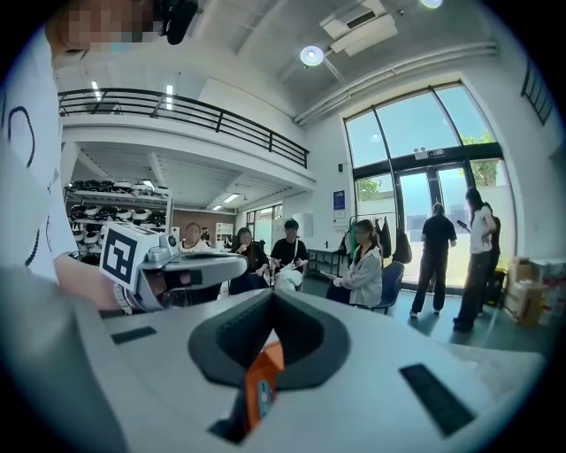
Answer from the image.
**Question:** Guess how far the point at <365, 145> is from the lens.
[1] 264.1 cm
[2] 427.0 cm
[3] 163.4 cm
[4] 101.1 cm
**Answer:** 1

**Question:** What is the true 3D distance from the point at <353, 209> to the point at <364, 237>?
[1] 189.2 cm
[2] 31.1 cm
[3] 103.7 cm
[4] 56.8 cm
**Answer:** 1

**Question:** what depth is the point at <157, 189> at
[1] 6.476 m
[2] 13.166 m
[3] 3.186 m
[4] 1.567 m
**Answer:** 4

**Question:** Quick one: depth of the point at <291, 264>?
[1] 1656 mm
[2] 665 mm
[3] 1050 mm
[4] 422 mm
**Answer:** 1

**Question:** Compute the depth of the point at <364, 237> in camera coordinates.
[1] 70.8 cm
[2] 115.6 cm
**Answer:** 2

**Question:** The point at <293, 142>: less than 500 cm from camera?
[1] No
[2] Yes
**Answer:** 2

